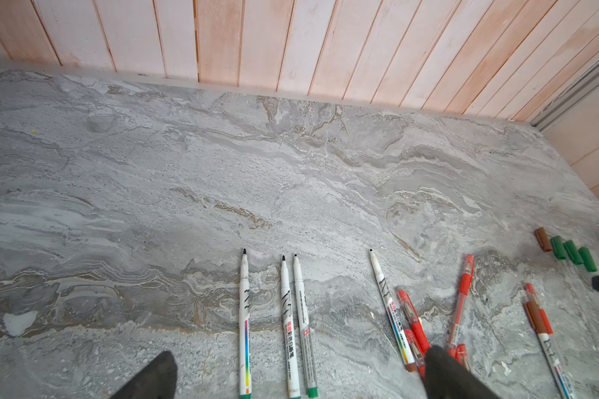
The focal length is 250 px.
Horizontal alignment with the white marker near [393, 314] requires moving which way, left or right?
right

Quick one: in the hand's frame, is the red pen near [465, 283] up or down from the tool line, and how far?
5.4 inches down

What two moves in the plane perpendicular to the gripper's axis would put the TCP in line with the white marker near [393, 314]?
4.1 inches right and 5.3 inches down

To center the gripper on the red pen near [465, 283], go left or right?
right

